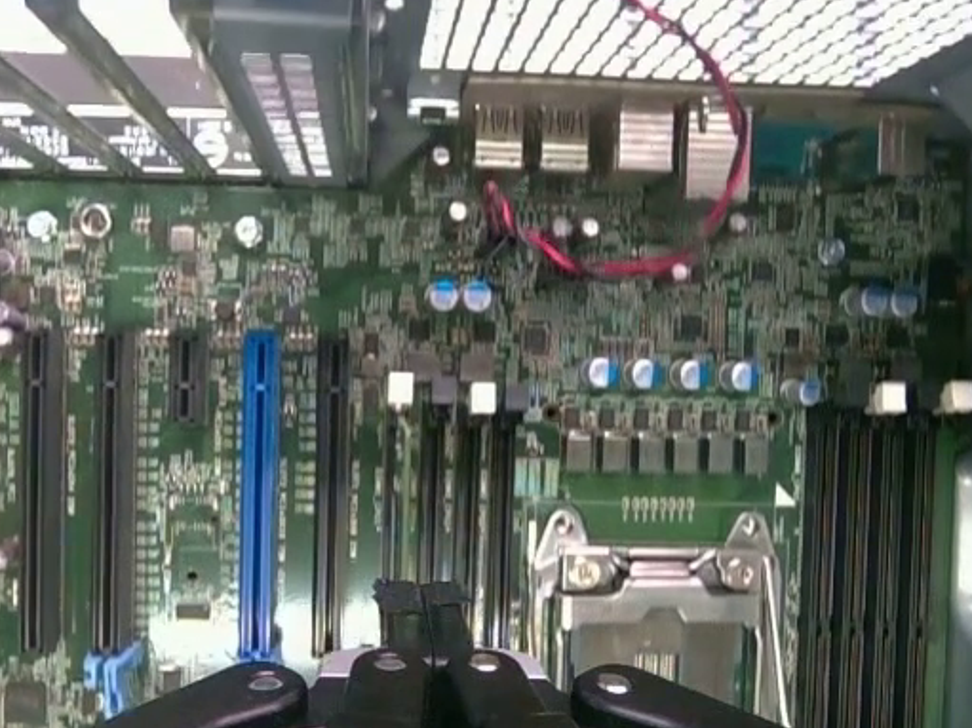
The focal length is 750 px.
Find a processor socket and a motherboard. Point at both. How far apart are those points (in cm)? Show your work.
Processor socket: pixel (685, 611), depth ≈ 21.3 cm
Motherboard: pixel (187, 411), depth ≈ 20.7 cm
Gap across the image ≈ 15.2 cm
Depth gap = 21.3 − 20.7 = 0.6 cm
Distance = √(gap across the image² + depth gap²) = √(15.2² + 0.6²) = 15.2 cm
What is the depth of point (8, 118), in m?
0.160
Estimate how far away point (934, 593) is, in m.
0.223
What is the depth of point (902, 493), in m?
0.220
